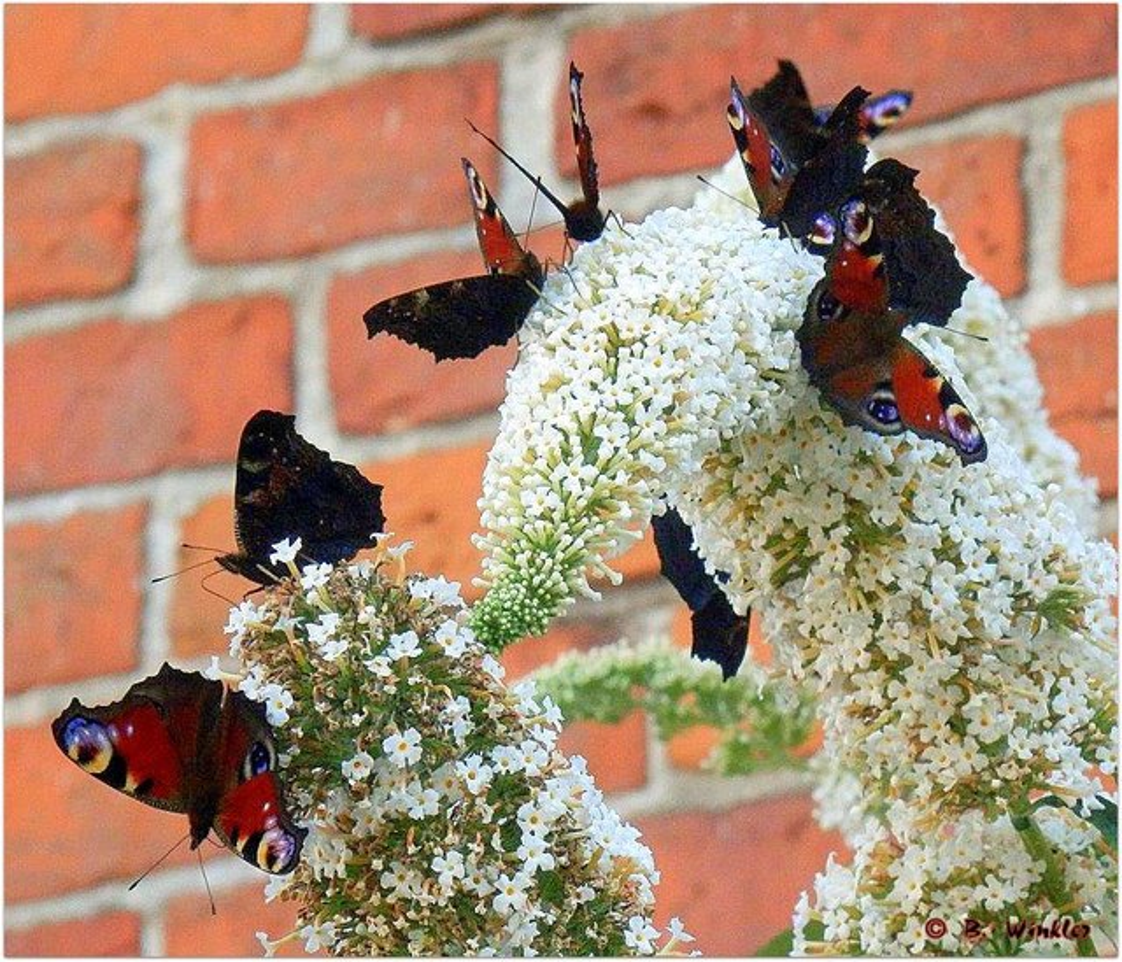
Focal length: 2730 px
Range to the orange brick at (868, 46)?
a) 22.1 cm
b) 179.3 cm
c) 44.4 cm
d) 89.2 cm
d

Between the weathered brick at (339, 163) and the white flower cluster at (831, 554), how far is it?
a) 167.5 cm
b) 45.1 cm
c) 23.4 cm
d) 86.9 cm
b

